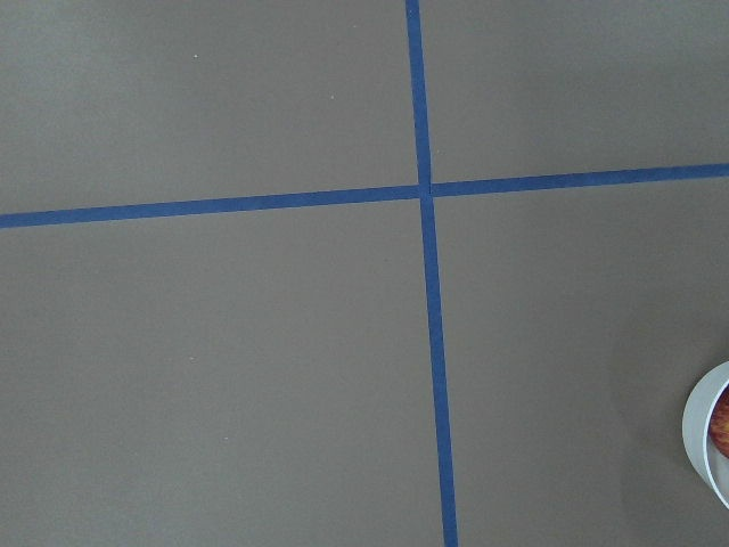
- depth at pixel (x=144, y=242) (cm): 38
- depth at pixel (x=177, y=267) (cm): 38
- depth at pixel (x=363, y=136) (cm): 38
- depth at pixel (x=5, y=25) (cm): 39
- depth at pixel (x=188, y=233) (cm): 38
- depth at pixel (x=655, y=293) (cm): 38
